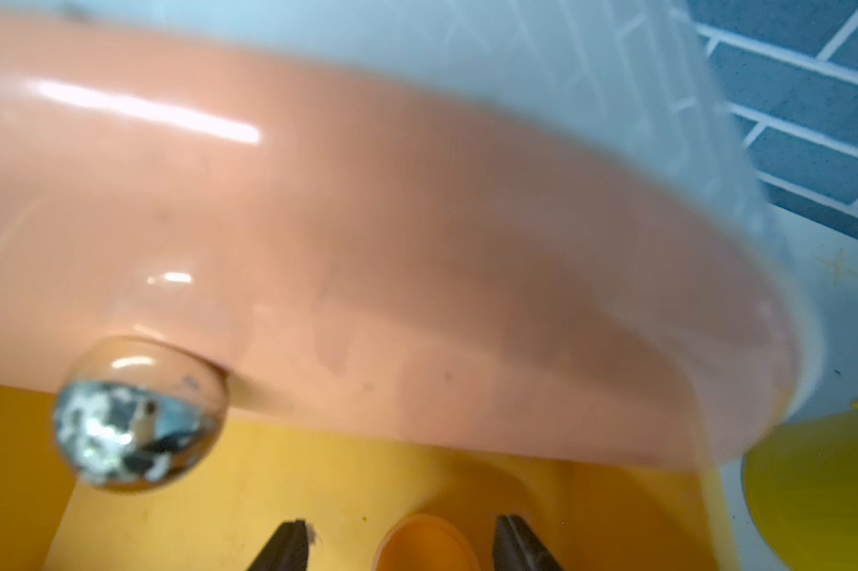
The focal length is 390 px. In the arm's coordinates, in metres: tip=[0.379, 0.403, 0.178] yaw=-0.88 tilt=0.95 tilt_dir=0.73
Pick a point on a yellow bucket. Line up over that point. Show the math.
Yellow bucket: at (841, 474)
Where the gripper would land: (400, 533)
Error right in the image: about 0.216 m
Error up in the image: about 0.025 m
Image right, in the arm's axes = (cos(yaw), sin(yaw)) = (cos(-0.88), sin(-0.88)) = (0.637, -0.771)
Image up, in the arm's axes = (-sin(yaw), cos(yaw)) = (0.771, 0.637)
Move = error right * image right + error up * image up = 0.216 * (0.637, -0.771) + 0.025 * (0.771, 0.637) = (0.157, -0.151) m
New position = tip + move = (0.379, 0.403) + (0.157, -0.151) = (0.536, 0.252) m
Length of the move = sqrt(0.157^2 + (-0.151)^2) = 0.218 m
Lined up before moving (within 0.02 m)? 0.218 >= 0.02, so no
